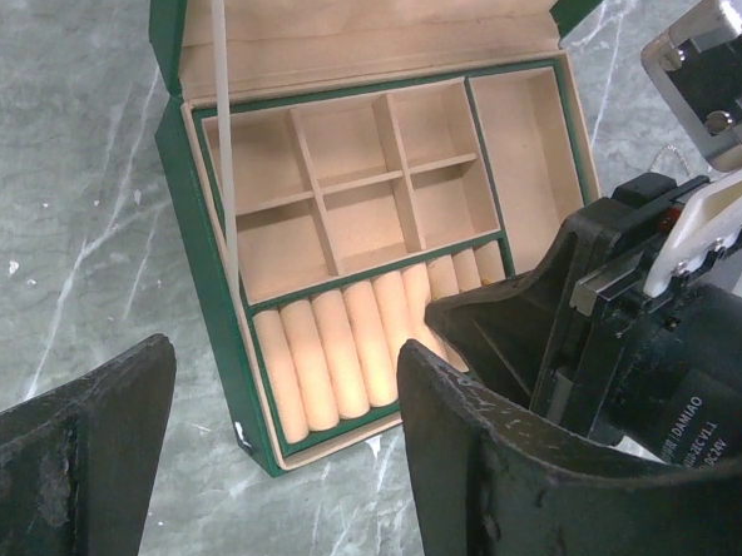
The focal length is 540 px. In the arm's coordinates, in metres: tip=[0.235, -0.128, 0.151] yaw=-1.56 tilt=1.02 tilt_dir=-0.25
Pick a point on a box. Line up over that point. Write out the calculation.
Box: pixel (409, 144)
Spot straight below the gripper: (187, 334)
Offset right in the image ≈ 0.104 m
Offset up in the image ≈ 0.101 m
Image right, in the arm's axes = (cos(yaw), sin(yaw)) = (cos(-1.56), sin(-1.56)) = (0.011, -1.000)
Image up, in the arm's axes = (-sin(yaw), cos(yaw)) = (1.000, 0.011)
Move = offset right · image right + offset up · image up = 0.104 · (0.011, -1.000) + 0.101 · (1.000, 0.011) = (0.102, -0.103) m
Goal = tip + move = (0.235, -0.128) + (0.102, -0.103) = (0.337, -0.231) m
Distance to move = √(0.102² + (-0.103)²) = 0.145 m
Lined up before the move (within 0.02 m)? 0.145 ≥ 0.02, so no
